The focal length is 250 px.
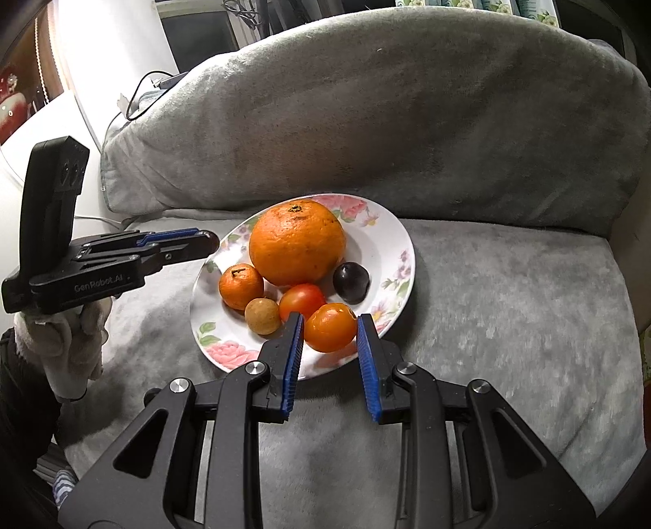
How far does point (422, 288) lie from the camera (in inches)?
6.92

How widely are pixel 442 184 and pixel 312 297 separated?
14.5 cm

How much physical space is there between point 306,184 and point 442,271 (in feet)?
0.494

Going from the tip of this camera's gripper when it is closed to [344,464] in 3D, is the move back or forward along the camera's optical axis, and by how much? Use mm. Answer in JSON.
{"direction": "back", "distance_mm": 25}

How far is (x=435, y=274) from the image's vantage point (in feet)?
0.595

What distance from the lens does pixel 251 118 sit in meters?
0.196

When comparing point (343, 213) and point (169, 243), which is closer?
point (169, 243)

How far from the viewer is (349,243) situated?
0.697 ft

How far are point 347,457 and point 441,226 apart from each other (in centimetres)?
20.0

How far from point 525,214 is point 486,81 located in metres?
0.123

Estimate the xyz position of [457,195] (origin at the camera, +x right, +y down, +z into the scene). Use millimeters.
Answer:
(115, -54, 196)

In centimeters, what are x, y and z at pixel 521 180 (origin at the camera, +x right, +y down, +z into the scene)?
(16.4, -6.4, 15.8)

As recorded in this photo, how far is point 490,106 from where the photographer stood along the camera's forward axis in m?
0.131

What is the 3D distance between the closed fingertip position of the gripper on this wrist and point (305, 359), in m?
0.029

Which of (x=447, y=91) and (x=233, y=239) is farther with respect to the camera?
(x=233, y=239)

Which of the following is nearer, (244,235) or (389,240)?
(389,240)

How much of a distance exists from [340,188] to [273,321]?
0.459 feet

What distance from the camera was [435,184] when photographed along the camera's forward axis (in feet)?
0.652

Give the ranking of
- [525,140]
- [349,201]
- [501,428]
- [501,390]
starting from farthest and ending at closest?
[349,201] → [525,140] → [501,390] → [501,428]

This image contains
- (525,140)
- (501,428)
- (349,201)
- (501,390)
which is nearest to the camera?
(501,428)

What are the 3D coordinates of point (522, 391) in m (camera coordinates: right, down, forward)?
(0.118, 0.082, 0.101)

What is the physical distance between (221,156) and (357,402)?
25.9 centimetres

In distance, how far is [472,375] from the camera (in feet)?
0.399

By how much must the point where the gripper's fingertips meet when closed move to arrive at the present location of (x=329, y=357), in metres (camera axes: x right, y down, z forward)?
(0.000, 0.019, 0.001)

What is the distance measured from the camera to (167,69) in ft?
1.419

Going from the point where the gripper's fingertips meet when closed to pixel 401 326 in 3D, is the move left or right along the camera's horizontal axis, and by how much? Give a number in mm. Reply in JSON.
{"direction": "right", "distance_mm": 49}

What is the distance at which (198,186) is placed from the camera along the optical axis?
29.3 cm
